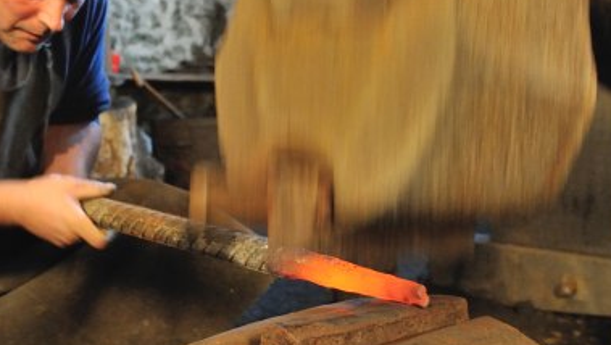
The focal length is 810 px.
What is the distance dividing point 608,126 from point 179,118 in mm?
4261

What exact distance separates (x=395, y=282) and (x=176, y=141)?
5.56m

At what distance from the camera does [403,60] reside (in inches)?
35.1

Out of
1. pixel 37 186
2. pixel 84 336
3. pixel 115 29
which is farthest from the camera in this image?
pixel 115 29

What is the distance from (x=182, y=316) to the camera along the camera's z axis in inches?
82.9

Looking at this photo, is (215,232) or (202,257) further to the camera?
(202,257)

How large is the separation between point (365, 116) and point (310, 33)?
13cm

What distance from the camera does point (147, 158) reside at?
5.78 metres

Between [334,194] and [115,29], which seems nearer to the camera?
[334,194]

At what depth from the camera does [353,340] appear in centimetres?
123

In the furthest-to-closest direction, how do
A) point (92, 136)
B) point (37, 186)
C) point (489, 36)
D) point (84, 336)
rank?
1. point (92, 136)
2. point (84, 336)
3. point (37, 186)
4. point (489, 36)

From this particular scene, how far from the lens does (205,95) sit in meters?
8.18

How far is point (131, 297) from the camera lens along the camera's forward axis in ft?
6.92

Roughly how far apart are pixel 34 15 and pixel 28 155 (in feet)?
1.85

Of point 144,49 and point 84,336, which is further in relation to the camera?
point 144,49

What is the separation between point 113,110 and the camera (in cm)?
497

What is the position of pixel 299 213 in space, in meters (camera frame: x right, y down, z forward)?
(-0.01, 0.05, 1.01)

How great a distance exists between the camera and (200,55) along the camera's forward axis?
29.3 ft

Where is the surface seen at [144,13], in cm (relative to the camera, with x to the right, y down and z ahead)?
(-170, -167, 844)

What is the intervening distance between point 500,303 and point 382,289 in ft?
8.85

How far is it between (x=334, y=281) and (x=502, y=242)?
2.81 meters

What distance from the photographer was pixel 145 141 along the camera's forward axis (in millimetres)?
5872

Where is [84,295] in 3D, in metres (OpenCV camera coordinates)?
(-0.57, 0.32, 2.06)
